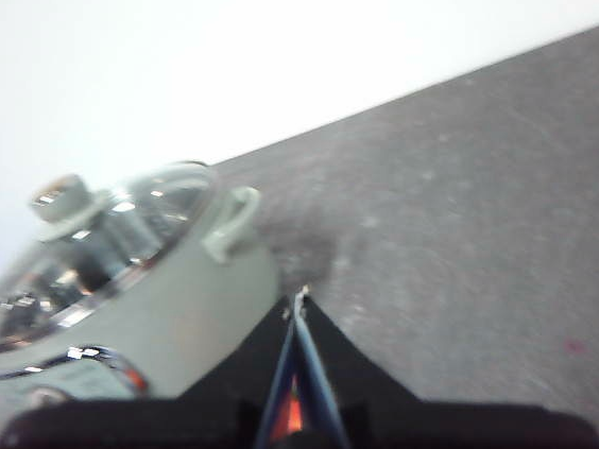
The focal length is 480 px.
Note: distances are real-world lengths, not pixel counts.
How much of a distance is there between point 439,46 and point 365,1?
0.13m

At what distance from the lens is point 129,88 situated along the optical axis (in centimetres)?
87.1

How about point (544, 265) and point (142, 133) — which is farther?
point (142, 133)

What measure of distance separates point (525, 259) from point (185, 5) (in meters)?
0.65

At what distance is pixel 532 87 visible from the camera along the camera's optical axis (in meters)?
0.59

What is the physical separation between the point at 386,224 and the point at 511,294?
16.7cm

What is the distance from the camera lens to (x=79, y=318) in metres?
0.32

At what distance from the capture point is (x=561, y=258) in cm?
35.6

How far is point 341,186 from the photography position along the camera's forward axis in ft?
2.01

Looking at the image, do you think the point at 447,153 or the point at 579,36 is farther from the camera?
the point at 579,36

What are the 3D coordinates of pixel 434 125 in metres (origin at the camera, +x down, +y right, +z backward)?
(-0.130, 0.178, -0.629)

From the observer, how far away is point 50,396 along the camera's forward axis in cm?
32.8

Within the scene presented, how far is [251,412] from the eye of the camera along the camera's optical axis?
0.221 ft

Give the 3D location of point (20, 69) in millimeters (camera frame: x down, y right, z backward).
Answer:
(-288, -517, -883)

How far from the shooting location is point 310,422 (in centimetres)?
11.2

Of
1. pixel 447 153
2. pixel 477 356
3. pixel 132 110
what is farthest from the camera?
pixel 132 110

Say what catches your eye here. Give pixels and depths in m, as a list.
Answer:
- lid (96,243): 0.426 m

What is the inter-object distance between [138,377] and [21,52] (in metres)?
0.78
